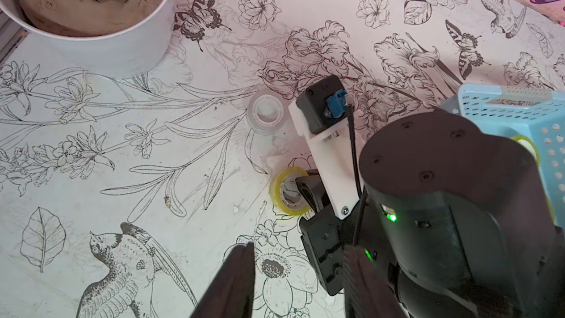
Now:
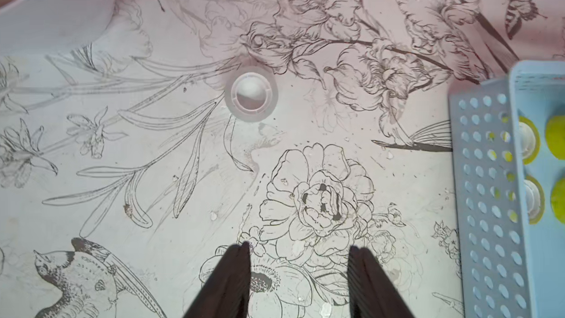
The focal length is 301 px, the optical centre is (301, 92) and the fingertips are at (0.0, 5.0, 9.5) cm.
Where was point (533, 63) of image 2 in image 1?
[473, 85]
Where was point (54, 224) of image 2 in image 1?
[108, 210]
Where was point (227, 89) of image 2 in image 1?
[248, 108]
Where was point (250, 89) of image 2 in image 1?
[265, 109]
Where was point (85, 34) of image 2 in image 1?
[146, 64]
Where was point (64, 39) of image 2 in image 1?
[134, 65]
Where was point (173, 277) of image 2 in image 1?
[202, 260]
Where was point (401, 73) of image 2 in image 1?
[382, 101]
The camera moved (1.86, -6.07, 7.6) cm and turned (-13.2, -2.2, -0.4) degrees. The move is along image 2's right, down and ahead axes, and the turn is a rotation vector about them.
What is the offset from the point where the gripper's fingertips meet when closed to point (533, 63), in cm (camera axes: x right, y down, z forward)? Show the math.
Match in image 1: (473, 85)
Lens distortion: small
Corrected for the turn = (473, 85) rotated by (13.2, 2.2, 0.4) degrees = (495, 14)
Shift in y = 14 − 63 = -49 px
Pixels from centre = 14 − 92 = -78 px
Depth = (focal length × move down − pixels from centre × move ahead) / shift = (301 × (-6.07) − (-78) × 7.6) / (-49) = (-1827.07 − (-592.8)) / (-49) = -1234.27 / (-49) = 25.2 cm
Right of the camera ≈ 19.5 cm
Down from the camera ≈ -2.3 cm
Offset = (right, down, depth) − fingertips = (19.5, -2.3, 25.2) − (0.0, 5.0, 9.5) = (19.5, -7.3, 15.7) cm
Would closing now pinch that exact spot? no
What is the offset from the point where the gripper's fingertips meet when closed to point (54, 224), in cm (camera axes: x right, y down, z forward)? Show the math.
Match in image 1: (108, 210)
Lens distortion: small
Corrected for the turn = (108, 210) rotated by (13.2, 2.2, 0.4) degrees = (134, 133)
Shift in y = 133 − 224 = -91 px
Pixels from centre = 133 − 92 = 41 px
Depth = (focal length × move down − pixels from centre × move ahead) / shift = (301 × (-6.07) − 41 × 7.6) / (-91) = (-1827.07 − 311.6) / (-91) = -2138.67 / (-91) = 23.5 cm
Right of the camera ≈ -19.3 cm
Down from the camera ≈ 9.7 cm
Offset = (right, down, depth) − fingertips = (-19.3, 9.7, 23.5) − (0.0, 5.0, 9.5) = (-19.3, 4.7, 14.0) cm
Would closing now pinch that exact spot? no
